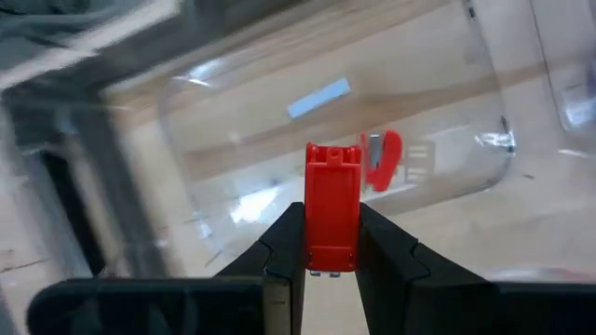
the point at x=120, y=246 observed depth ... 0.251 meters
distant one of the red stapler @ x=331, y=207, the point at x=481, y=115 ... The point at x=481, y=115
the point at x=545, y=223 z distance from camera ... 0.194 meters
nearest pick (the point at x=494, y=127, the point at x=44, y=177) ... The point at x=494, y=127
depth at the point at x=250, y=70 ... 0.216 meters
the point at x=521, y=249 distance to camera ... 0.198 meters
